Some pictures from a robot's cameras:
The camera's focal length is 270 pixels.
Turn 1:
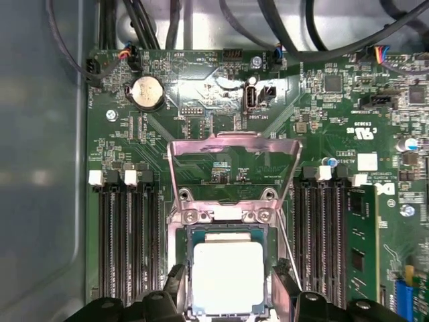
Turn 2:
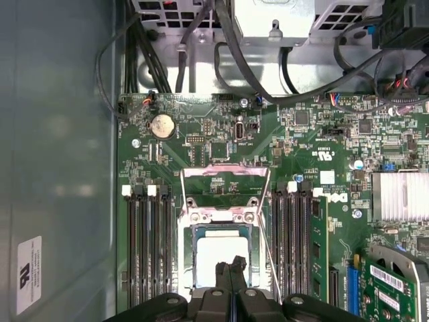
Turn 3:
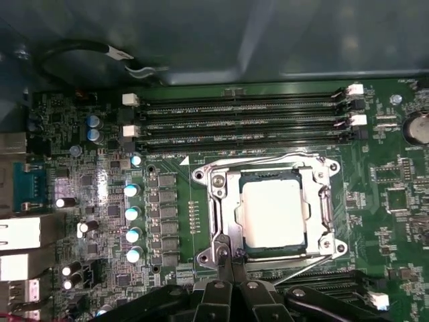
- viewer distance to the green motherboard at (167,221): 17.5 centimeters.
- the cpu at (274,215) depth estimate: 17.5 centimeters.
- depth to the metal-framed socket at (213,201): 17.9 centimeters.
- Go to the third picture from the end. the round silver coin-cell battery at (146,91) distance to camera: 16.8 centimeters.
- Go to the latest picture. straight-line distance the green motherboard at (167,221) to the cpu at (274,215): 7.0 centimeters.
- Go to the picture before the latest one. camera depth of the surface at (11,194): 10.8 centimeters.
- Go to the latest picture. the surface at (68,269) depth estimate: 16.3 centimeters.
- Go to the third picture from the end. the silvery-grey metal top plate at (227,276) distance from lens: 16.4 centimeters.
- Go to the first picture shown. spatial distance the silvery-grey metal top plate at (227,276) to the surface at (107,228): 8.1 centimeters.
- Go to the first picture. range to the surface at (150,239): 16.9 centimeters.
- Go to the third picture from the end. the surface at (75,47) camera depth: 16.3 centimeters.
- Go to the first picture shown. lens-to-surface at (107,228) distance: 16.7 centimeters.
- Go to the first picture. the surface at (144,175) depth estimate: 15.7 centimeters.
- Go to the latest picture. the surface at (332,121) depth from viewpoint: 18.6 centimeters.
